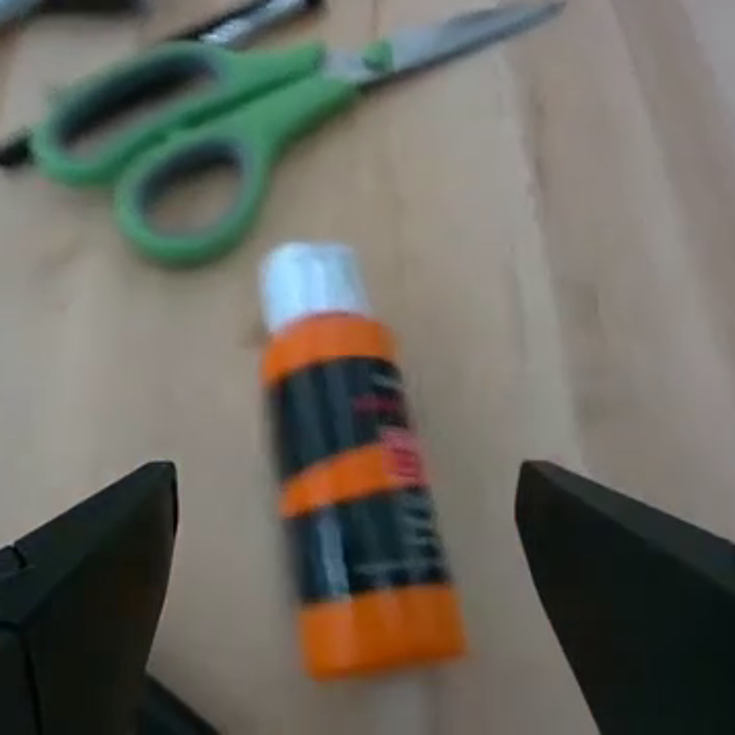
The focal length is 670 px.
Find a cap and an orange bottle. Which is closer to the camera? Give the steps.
Cap: at (312, 283), depth ≈ 16.0 cm
Orange bottle: at (380, 618), depth ≈ 12.3 cm
Compare the depths: 12.3 < 16.0
Answer: orange bottle
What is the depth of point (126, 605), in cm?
8.3
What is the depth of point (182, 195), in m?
0.208
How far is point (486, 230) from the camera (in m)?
0.201
